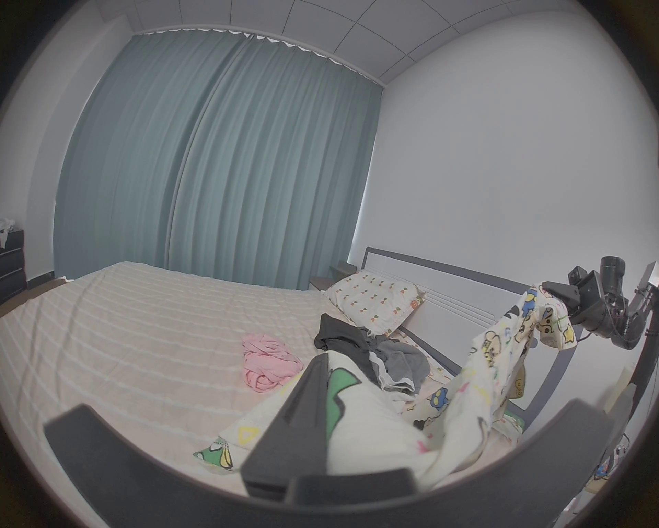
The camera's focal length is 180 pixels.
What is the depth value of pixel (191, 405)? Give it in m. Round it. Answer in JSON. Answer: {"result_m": 0.3}
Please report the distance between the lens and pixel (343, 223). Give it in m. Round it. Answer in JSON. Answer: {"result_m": 1.8}
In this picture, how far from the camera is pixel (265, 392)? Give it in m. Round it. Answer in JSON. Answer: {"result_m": 0.4}
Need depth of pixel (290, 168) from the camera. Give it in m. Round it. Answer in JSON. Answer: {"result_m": 1.4}
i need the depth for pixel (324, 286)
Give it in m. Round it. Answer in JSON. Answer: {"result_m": 1.7}
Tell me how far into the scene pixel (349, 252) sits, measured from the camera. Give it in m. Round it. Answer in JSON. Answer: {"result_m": 1.9}
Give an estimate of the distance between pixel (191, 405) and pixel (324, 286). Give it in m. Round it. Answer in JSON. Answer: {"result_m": 1.4}
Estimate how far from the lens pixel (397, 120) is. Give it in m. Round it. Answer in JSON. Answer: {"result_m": 1.4}
